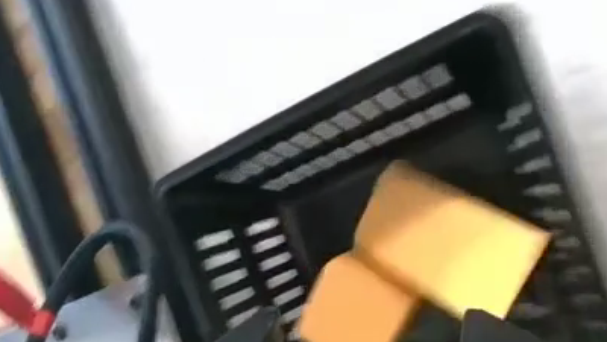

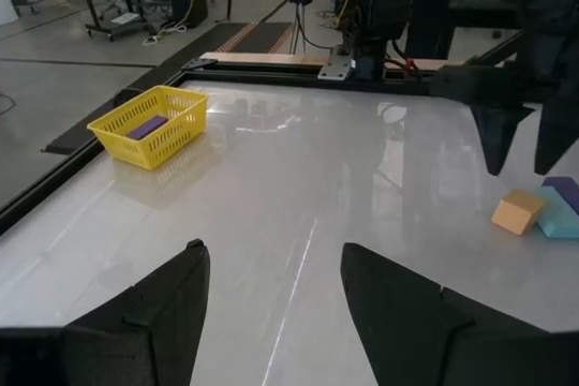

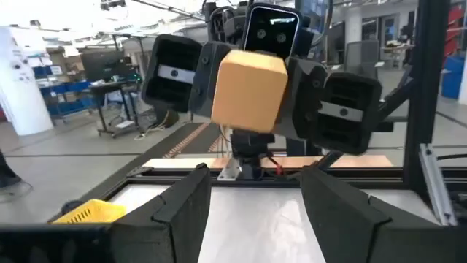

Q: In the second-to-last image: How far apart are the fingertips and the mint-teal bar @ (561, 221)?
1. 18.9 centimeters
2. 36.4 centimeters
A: 2. 36.4 centimeters
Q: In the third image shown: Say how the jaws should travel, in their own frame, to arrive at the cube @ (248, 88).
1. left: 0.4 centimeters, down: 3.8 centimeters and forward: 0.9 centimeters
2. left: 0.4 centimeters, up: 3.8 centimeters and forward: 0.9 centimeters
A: 2. left: 0.4 centimeters, up: 3.8 centimeters and forward: 0.9 centimeters
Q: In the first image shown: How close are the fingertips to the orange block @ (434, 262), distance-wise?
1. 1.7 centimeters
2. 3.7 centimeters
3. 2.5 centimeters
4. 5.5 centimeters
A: 2. 3.7 centimeters
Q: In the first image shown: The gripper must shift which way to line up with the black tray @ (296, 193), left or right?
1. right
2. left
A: 2. left
